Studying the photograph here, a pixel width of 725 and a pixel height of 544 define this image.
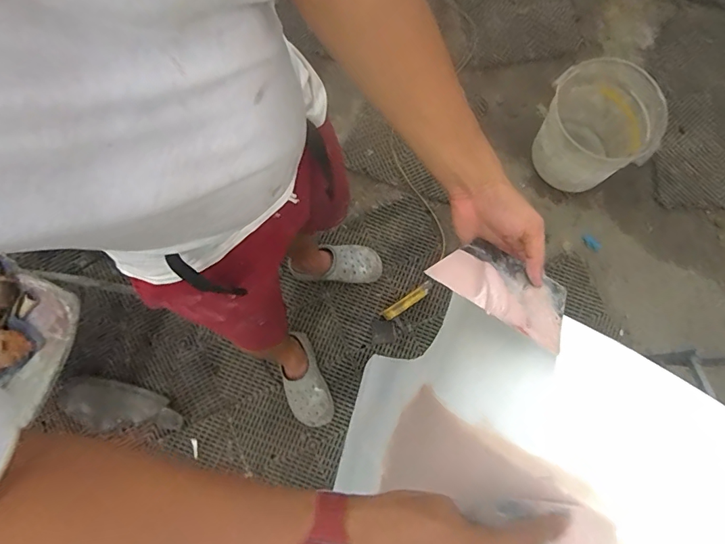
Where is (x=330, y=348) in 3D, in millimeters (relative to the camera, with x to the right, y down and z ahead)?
(-94, 234, 1374)

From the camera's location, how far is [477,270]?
451 millimetres

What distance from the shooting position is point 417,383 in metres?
0.595

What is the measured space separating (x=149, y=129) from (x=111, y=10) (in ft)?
0.288

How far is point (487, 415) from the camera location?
431 millimetres

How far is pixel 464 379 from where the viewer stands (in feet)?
1.574

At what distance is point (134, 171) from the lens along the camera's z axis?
317 millimetres

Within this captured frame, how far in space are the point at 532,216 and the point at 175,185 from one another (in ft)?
1.055

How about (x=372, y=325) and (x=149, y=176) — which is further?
(x=372, y=325)

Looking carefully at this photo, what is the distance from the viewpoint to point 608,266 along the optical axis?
4.621ft

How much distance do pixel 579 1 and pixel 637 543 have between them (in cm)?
189.6

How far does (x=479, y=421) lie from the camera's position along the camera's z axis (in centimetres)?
43.5

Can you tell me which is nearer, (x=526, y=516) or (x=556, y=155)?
(x=526, y=516)

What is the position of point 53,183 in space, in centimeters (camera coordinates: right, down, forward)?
(-17.8, -5.1, 27.7)

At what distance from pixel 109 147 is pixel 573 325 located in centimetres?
42.6

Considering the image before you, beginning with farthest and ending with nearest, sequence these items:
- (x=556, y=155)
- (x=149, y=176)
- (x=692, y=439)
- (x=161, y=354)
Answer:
1. (x=161, y=354)
2. (x=556, y=155)
3. (x=692, y=439)
4. (x=149, y=176)

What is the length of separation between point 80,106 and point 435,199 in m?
1.263

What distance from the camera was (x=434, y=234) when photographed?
143.3 centimetres

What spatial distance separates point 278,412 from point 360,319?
0.367 metres

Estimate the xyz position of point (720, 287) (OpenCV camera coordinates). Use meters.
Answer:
(1.160, 0.050, 1.323)

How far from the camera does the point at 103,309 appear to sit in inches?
56.34

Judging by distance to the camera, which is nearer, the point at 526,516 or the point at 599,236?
the point at 526,516

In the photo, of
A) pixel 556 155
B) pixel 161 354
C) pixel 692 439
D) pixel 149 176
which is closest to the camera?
pixel 149 176
